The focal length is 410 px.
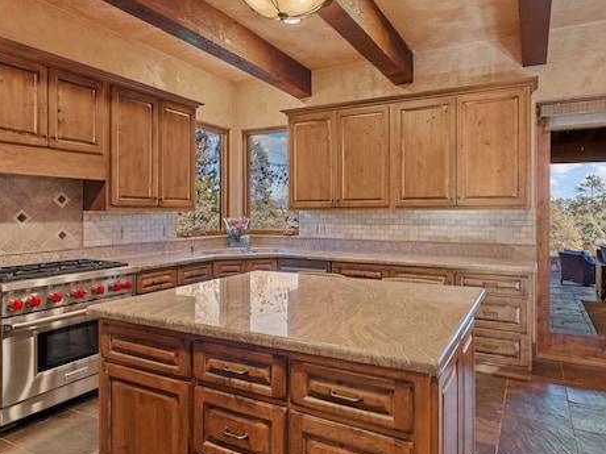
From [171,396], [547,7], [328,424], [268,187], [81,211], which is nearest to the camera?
[328,424]

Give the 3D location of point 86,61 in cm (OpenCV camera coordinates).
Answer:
(-189, -146, 373)

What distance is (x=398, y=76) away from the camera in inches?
161

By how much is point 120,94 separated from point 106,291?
1.69 meters

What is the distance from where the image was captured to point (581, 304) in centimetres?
367

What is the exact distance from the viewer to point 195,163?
4.48 meters

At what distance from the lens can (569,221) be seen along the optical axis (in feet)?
11.9

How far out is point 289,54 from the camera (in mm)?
4314

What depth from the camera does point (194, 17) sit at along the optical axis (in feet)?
10.2

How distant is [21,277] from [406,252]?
3.29 meters

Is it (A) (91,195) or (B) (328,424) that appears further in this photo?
(A) (91,195)

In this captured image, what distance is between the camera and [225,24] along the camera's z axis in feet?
11.3

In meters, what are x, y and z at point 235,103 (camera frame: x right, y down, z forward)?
(-0.87, -1.62, 5.42)

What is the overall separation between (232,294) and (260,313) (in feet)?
1.37

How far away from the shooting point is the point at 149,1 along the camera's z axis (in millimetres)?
2732

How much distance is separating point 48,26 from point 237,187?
8.54ft

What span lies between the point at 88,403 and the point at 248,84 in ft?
12.7

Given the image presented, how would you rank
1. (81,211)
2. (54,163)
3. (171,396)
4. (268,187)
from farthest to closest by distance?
(268,187) > (81,211) > (54,163) > (171,396)

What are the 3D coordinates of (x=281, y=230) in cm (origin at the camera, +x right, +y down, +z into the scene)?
(-26, 5, 531)

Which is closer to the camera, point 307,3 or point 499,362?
point 307,3

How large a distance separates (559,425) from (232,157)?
14.5 feet

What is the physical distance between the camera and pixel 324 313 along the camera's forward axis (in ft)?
5.60

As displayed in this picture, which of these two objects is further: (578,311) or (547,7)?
(578,311)
